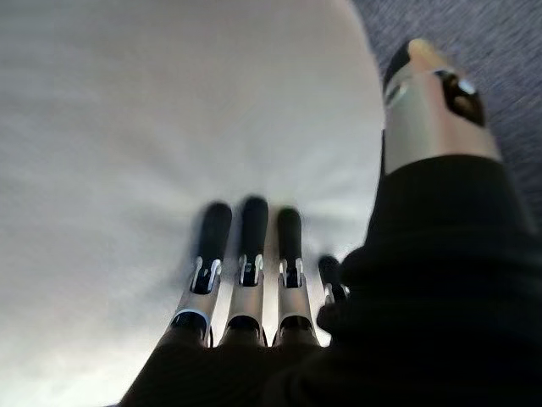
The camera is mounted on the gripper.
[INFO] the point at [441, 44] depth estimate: 350 mm
